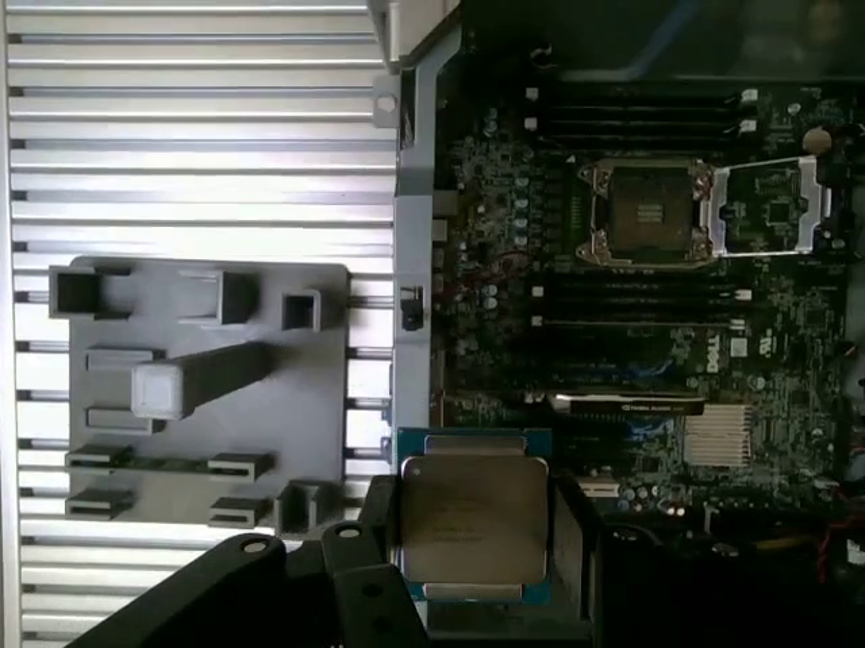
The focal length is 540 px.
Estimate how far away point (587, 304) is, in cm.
38.3
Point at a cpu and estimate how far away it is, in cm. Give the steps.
Position in the image: (471, 525)
Endpoints: (475, 429), (475, 600)
Apparent span = 600 − 429 = 171 px
Physical span ≈ 5.0 cm
Depth = focal length × physical span / apparent span = 540 × 5.0 / 171 = 15.8 cm
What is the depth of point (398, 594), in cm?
8.7
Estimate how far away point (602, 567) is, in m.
0.104
